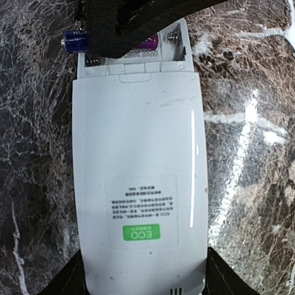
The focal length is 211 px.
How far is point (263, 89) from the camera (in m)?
0.097
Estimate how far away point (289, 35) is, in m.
0.097
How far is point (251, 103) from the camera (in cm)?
9.7
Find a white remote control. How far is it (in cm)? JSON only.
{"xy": [136, 178], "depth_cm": 8.0}
